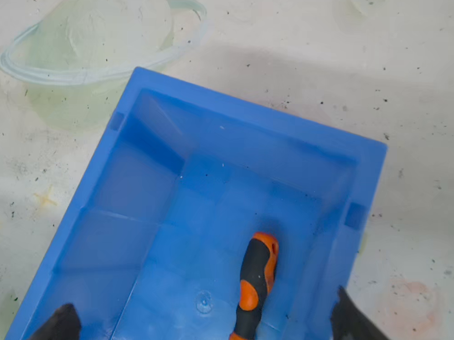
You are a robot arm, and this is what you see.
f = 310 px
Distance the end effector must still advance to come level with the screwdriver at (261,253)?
I'd say 11.1 centimetres.
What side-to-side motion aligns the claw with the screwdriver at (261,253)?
Around 4.4 centimetres right.
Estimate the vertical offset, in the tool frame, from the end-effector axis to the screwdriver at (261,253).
Move the gripper 8.9 centimetres down.
